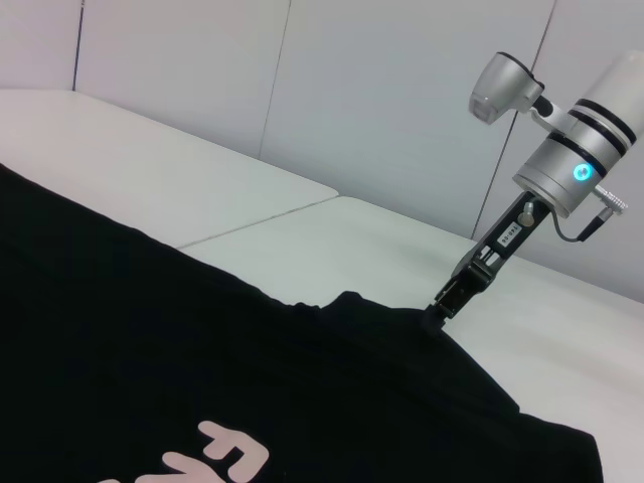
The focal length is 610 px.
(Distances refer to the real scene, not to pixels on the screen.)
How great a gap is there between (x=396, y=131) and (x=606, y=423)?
1.768ft

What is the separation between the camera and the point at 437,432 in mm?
407

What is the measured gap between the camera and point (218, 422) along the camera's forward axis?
1.193 ft

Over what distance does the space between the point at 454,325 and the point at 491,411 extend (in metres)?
0.150

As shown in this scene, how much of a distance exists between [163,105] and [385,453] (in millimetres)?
833

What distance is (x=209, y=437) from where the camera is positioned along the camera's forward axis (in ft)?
1.144

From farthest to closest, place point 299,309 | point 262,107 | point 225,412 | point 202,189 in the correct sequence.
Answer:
point 262,107
point 202,189
point 299,309
point 225,412

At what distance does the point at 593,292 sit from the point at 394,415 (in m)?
0.480

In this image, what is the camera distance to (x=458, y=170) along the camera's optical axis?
0.888m

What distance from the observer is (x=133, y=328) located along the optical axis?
437 mm

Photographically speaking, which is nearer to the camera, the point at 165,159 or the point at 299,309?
the point at 299,309

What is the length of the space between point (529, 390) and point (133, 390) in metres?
0.315

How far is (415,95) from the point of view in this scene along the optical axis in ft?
2.912

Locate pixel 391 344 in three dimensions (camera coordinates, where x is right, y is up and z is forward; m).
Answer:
(0.064, -0.082, 0.508)

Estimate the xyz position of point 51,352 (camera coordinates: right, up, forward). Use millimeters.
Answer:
(-166, -68, 390)

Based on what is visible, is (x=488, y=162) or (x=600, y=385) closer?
(x=600, y=385)

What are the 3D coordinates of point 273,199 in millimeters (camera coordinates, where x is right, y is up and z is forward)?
(-56, 62, 825)

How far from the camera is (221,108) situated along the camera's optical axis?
3.347 feet

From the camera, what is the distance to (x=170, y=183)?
2.539 feet

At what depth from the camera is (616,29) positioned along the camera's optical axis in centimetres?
76.5

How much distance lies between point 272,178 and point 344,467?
61.4 centimetres

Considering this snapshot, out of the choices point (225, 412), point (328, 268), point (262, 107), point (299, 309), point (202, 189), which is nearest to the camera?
point (225, 412)
